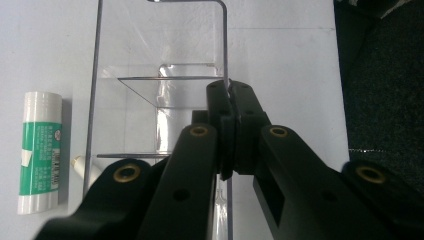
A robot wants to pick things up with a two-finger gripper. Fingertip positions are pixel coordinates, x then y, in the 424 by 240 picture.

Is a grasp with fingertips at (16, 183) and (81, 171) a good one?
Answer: Yes

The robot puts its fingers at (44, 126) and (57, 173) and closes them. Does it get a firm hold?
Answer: No

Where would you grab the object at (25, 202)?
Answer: [[22, 123], [82, 126]]

